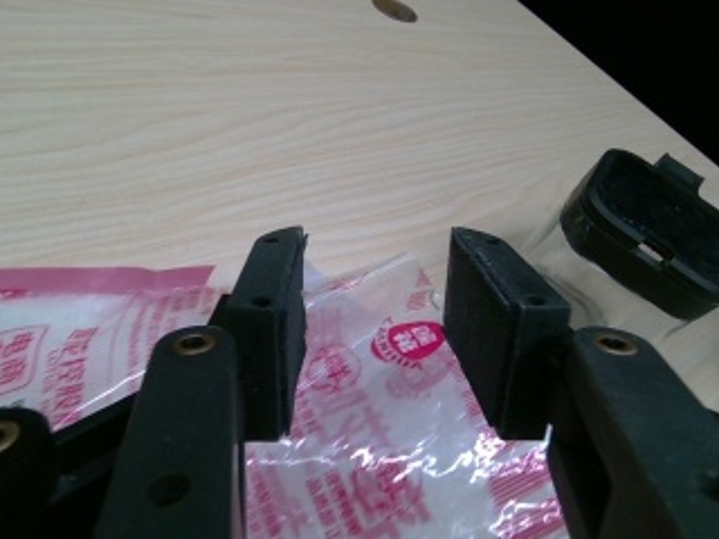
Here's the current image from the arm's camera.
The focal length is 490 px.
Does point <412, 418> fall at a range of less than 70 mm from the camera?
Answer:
No
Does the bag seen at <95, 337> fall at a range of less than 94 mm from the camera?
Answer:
No
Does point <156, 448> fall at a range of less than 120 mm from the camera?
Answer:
Yes
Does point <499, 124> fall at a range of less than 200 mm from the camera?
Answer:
No
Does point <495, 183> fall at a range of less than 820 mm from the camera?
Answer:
Yes
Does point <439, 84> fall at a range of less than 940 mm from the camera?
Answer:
Yes
